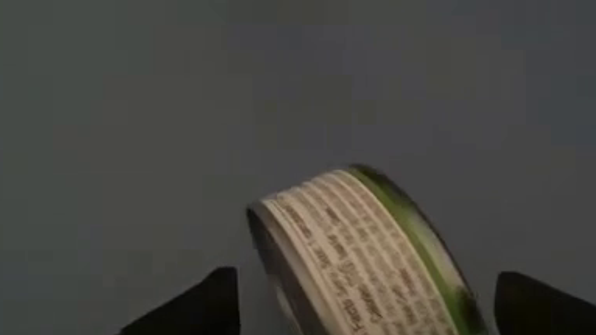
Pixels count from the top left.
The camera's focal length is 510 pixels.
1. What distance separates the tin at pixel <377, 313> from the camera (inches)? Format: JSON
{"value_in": 4}
